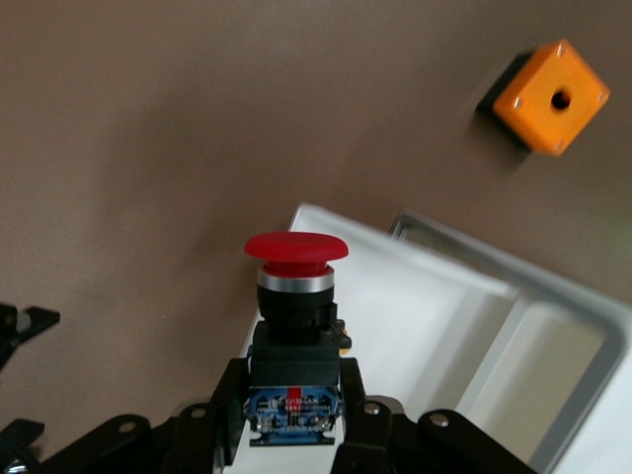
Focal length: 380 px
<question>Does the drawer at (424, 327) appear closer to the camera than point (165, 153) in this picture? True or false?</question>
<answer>true</answer>
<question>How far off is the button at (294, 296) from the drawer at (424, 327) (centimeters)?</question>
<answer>approximately 20.9cm</answer>
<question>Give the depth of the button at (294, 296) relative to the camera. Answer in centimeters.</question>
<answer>approximately 13.2cm</answer>
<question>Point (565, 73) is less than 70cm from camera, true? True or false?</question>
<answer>true</answer>
